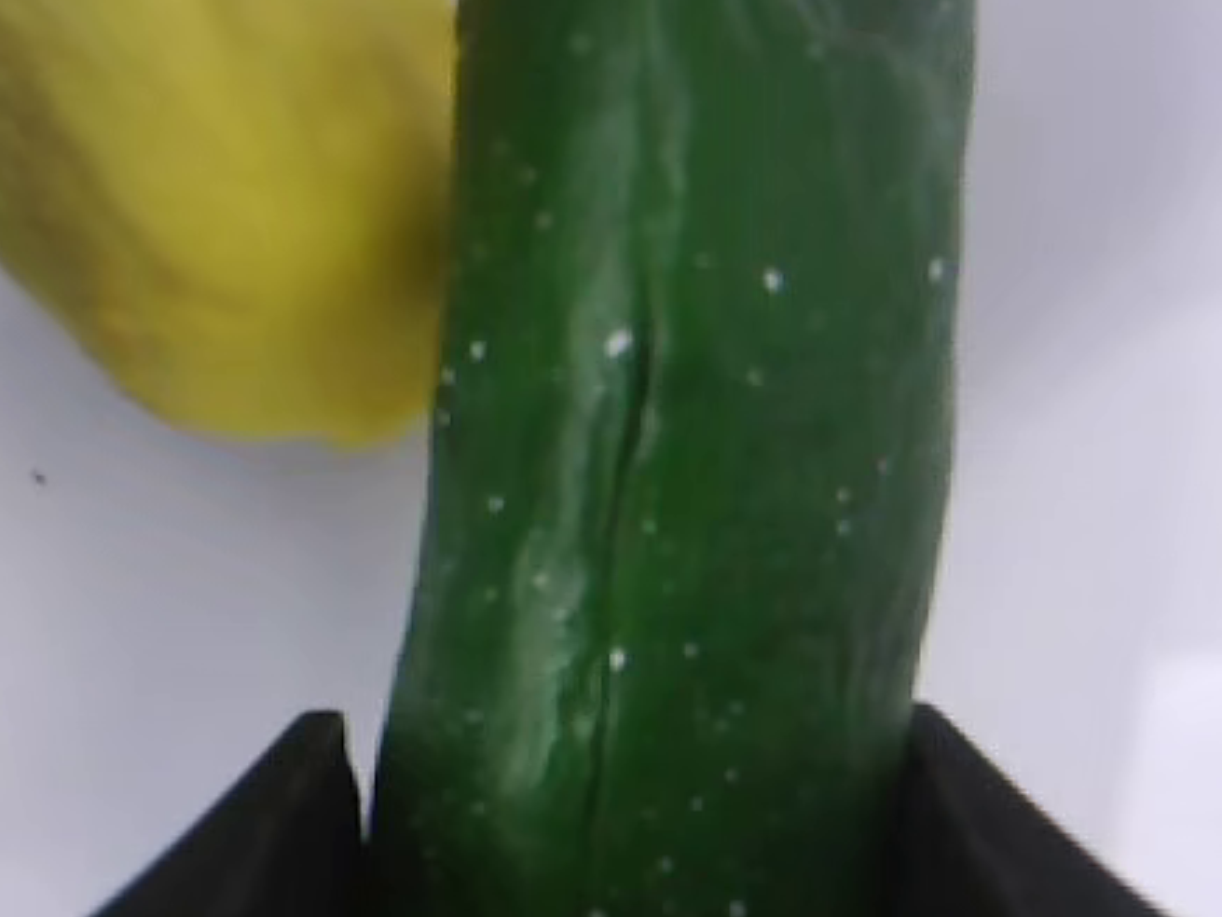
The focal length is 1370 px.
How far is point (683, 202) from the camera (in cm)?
8.9
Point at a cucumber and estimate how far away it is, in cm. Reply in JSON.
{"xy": [694, 431], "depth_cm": 9.1}
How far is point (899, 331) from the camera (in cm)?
9.5
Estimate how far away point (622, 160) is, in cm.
9.0
